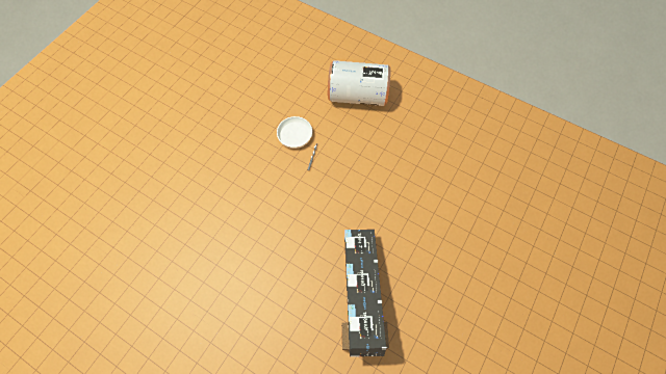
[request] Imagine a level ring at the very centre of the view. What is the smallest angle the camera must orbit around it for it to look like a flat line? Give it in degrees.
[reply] 66
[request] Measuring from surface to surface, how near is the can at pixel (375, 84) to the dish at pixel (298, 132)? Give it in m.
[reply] 0.057
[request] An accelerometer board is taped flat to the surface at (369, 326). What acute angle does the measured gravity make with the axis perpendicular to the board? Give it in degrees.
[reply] 16
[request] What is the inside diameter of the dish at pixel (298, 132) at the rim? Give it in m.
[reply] 0.062
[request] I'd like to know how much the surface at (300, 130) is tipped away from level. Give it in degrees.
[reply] 1
